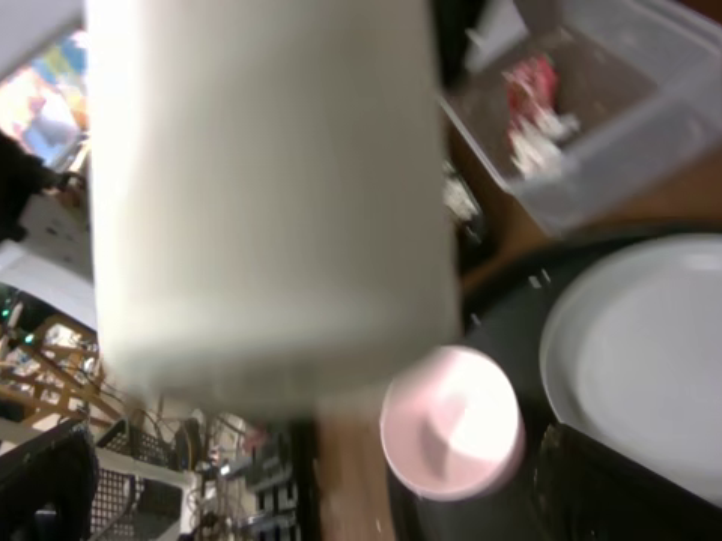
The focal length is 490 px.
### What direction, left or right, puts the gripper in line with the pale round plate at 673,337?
Right

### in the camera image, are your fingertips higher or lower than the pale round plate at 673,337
Lower

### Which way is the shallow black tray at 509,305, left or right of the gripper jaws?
Right

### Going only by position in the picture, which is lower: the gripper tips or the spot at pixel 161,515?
The spot at pixel 161,515

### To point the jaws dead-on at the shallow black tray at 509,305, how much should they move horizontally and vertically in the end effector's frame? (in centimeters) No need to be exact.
18cm to the right; 15cm down

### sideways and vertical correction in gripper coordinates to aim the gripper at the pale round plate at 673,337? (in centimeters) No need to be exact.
26cm to the right; 12cm down

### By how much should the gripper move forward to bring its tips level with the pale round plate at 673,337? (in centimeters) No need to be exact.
Roughly 23cm

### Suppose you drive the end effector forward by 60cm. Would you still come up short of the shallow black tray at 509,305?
No

